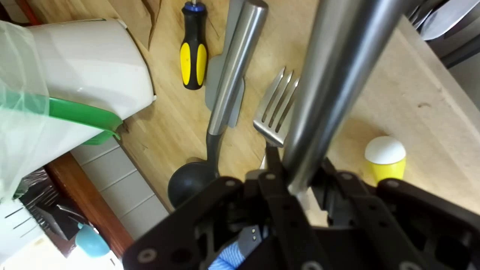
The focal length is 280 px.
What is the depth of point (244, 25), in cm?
23.9
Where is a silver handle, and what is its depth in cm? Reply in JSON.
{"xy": [254, 11], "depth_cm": 22.8}
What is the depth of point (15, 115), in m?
0.276
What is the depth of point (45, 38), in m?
0.321
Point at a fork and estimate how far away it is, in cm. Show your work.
Location: (272, 119)
Opposite edges: (266, 140), (284, 75)
Size in the image = sqrt((284 - 266)**2 + (140 - 75)**2) = 67 px
Real size ~ 7.0 cm
Distance from the camera = focal length * real size / size in the image = 280 * 7.0 / 67 = 29.3 cm
